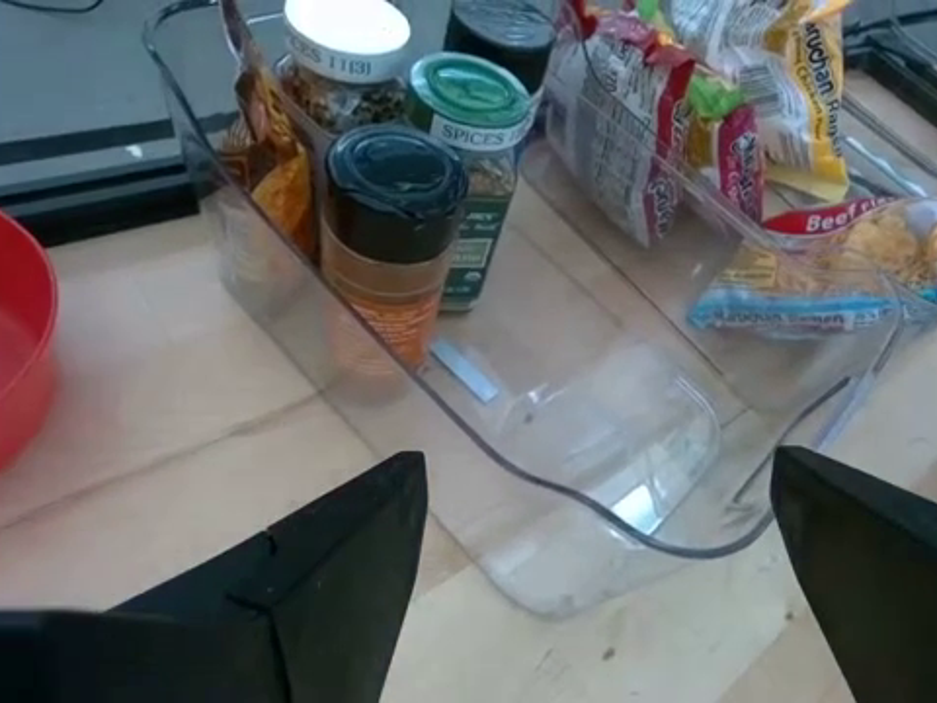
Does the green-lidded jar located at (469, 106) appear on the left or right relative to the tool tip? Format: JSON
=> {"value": "left"}
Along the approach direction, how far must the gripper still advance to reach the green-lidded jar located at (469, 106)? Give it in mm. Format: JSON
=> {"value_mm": 141}
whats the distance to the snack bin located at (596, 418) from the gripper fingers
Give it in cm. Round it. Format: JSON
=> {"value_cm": 19}
